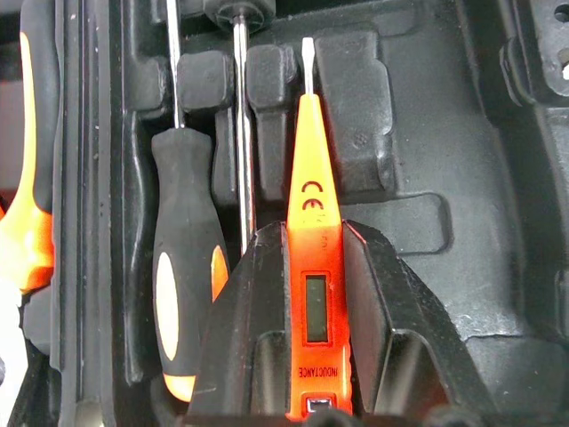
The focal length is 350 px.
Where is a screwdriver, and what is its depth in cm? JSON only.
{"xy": [182, 277], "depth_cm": 10.3}
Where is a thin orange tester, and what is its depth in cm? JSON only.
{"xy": [313, 268], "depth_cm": 9.4}
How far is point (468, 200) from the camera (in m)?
0.107
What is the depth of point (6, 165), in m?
0.122
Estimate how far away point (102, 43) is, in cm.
11.0
